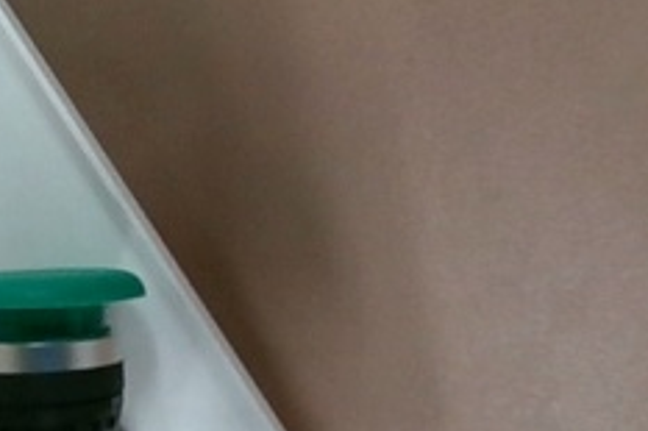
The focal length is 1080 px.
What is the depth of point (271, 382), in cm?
30.7
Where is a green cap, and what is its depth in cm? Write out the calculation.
Pixel: (31, 304)
Endpoints: (39, 269), (42, 339)
Apparent size = √((42 - 39)² + (339 - 269)²) = 70 px
Physical size ≈ 1.4 cm
Distance = focal length × physical size / apparent size = 1080 × 1.4 / 70 = 21.6 cm
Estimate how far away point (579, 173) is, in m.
0.303
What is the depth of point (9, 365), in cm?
20.2
